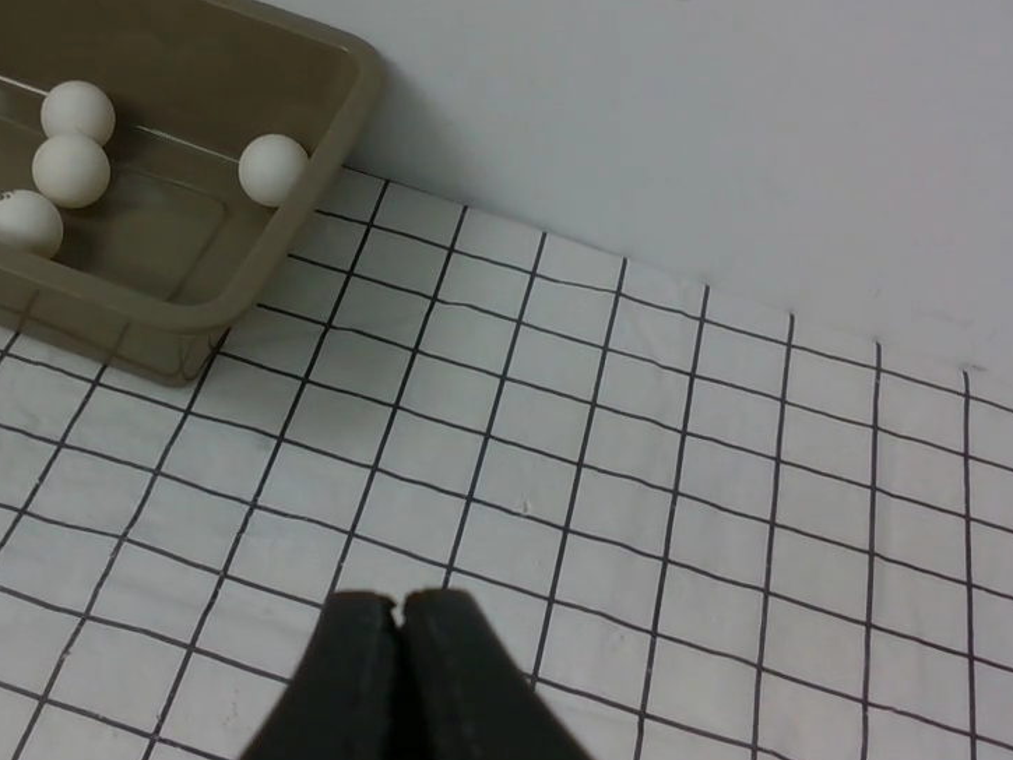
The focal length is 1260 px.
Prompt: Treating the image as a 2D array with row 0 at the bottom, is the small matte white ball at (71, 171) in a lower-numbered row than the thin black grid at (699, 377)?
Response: no

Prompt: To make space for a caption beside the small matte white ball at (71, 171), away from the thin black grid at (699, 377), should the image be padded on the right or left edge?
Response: left

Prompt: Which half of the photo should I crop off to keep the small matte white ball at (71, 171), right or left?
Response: right

